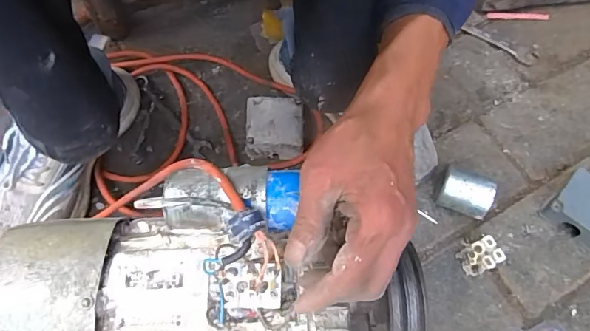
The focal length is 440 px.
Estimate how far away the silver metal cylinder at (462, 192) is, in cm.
53.1
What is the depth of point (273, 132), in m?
0.546
